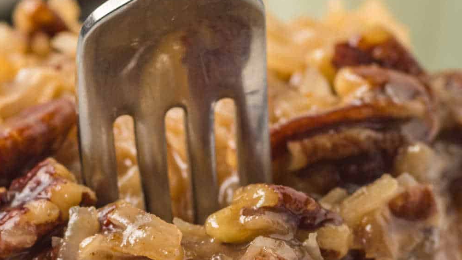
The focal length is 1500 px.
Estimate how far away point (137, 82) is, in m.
0.188
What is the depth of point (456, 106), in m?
0.227
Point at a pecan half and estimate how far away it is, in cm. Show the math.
Position in the image: (360, 118)
Edge pixels: (272, 148), (431, 95)
Span in pixels = sqrt((431 - 272)**2 + (148 - 95)**2) = 168 px
Physical span ~ 2.3 cm
Depth = focal length * physical span / span in pixels = 1500 * 2.3 / 168 = 20.5 cm
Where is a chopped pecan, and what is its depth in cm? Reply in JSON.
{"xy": [18, 214], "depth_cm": 18.5}
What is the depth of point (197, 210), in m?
0.198
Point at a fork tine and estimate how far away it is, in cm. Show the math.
Position in the image: (201, 160)
Edge pixels: (199, 103), (204, 220)
Span in pixels = sqrt((204 - 199)**2 + (220 - 103)**2) = 117 px
Physical span ~ 1.5 cm
Depth = focal length * physical span / span in pixels = 1500 * 1.5 / 117 = 19.2 cm
